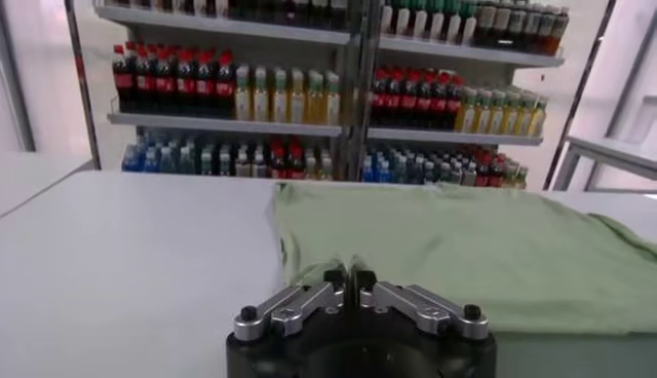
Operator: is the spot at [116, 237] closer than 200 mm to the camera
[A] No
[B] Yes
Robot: A
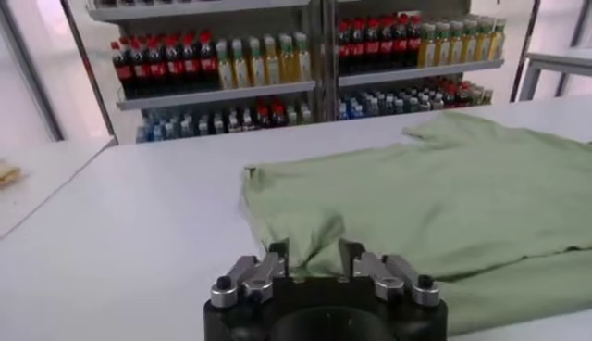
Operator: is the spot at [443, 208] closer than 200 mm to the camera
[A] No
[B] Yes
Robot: A
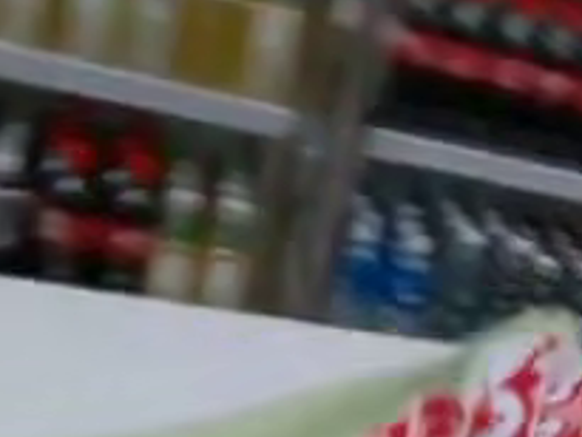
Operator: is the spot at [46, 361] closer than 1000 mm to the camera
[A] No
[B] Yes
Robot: B
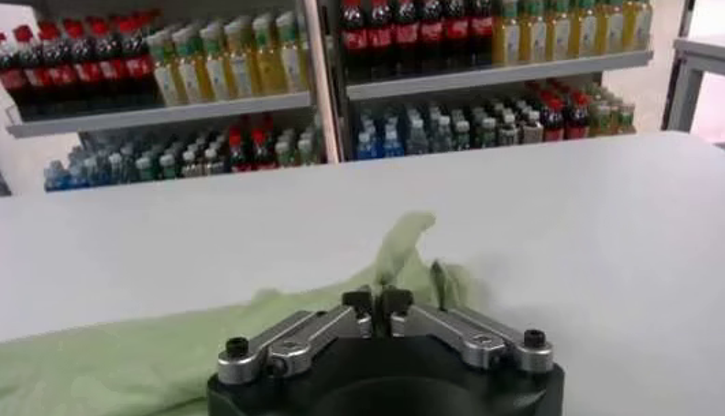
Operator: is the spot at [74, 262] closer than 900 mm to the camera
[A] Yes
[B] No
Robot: A
